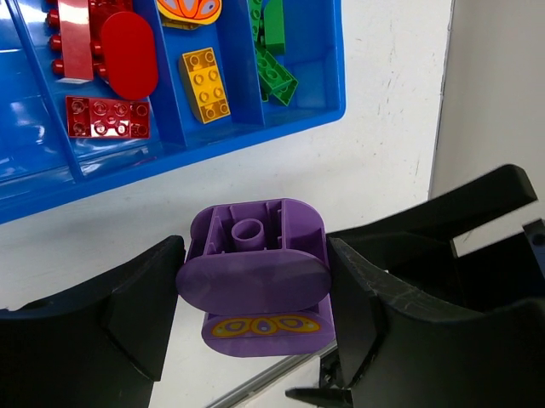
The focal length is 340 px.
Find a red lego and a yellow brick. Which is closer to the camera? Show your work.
Red lego: at (91, 116), depth ~ 26.1 cm
Yellow brick: at (201, 78), depth ~ 30.7 cm
Depths: 26.1 < 30.7
Closer: red lego
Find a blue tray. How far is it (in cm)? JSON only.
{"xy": [49, 170], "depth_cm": 26.8}
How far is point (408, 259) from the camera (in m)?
0.204
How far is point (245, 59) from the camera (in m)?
0.307
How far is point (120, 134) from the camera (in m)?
0.276
